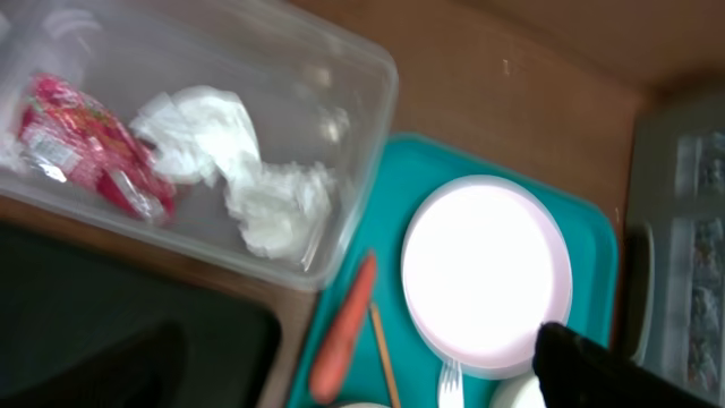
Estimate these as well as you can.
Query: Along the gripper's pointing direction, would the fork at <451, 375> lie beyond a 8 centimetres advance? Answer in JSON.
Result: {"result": true}
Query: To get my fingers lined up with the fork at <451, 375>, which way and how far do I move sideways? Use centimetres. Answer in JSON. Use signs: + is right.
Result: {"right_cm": 8.5}
